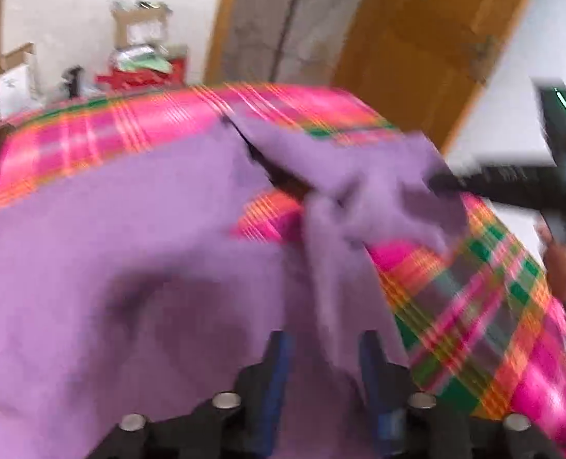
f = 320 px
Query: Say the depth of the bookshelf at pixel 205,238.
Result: I can't see the bookshelf here.
